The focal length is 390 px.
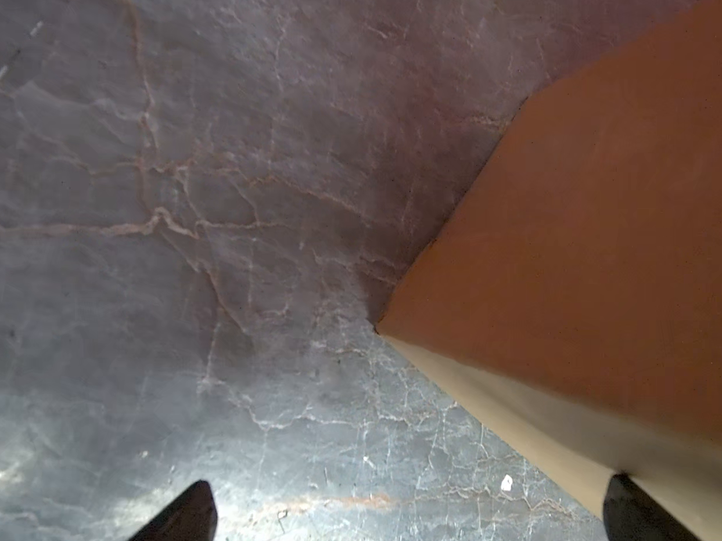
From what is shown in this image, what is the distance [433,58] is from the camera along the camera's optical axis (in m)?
0.17

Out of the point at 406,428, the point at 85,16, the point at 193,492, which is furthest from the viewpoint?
the point at 406,428

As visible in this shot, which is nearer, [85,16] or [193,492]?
[193,492]

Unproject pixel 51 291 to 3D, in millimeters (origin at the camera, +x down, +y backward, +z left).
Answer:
(6, -129, 91)

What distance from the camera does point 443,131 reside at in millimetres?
170

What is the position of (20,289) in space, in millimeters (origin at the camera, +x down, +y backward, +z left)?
(5, -127, 97)

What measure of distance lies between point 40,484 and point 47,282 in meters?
0.06

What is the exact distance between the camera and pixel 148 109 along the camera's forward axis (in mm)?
136

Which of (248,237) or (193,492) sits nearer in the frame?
(193,492)

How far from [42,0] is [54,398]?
109 mm

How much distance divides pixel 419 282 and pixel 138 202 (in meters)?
0.10

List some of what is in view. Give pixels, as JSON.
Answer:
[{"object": "box wall", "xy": [701, 231]}]

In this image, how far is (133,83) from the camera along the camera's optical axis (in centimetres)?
13.5

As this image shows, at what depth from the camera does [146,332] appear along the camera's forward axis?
0.449 ft

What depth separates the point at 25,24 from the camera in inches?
5.00

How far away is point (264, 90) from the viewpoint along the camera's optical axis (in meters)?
0.15

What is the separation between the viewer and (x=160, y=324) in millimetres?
138

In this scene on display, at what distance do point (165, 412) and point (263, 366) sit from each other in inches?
1.29
